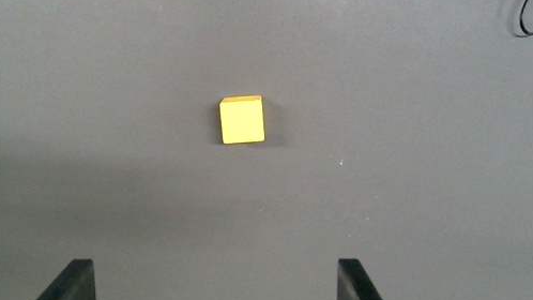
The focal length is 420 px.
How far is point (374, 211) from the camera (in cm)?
56.4
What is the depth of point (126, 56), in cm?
54.0
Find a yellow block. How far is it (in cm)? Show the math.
Position in the image: (240, 111)
Edges: (240, 97), (243, 142)
Size in pixels = √((243 - 240)² + (142 - 97)²) = 45 px
Actual size ≈ 5.4 cm
Depth = focal length × actual size / size in pixels = 420 × 5.4 / 45 = 50.4 cm
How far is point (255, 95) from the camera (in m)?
0.532
